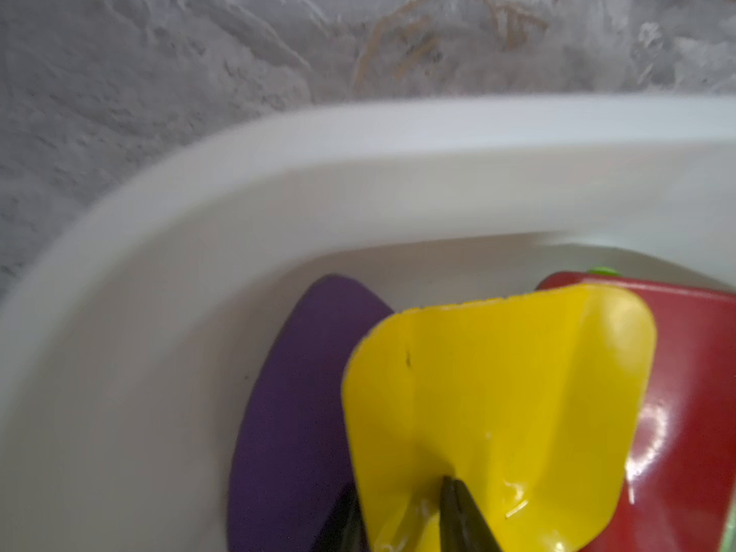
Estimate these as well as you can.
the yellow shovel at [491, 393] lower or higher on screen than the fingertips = Higher
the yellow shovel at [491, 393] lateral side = Right
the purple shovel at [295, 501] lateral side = Left
